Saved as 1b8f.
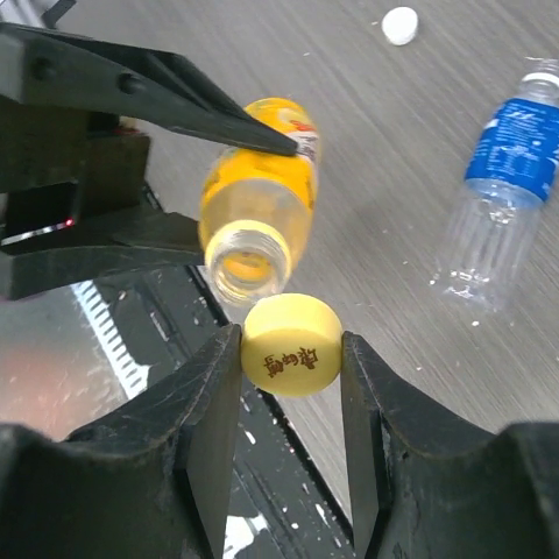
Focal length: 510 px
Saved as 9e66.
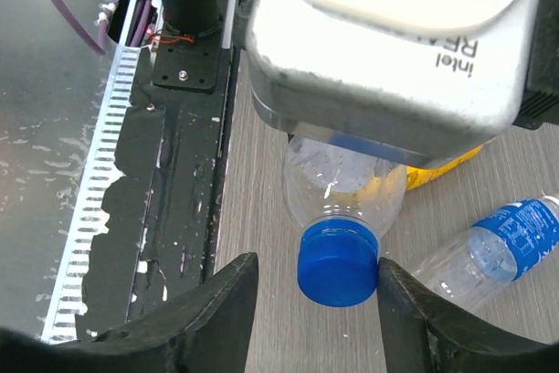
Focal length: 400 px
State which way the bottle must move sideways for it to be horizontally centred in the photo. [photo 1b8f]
Left.

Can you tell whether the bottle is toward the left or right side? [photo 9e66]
Right.

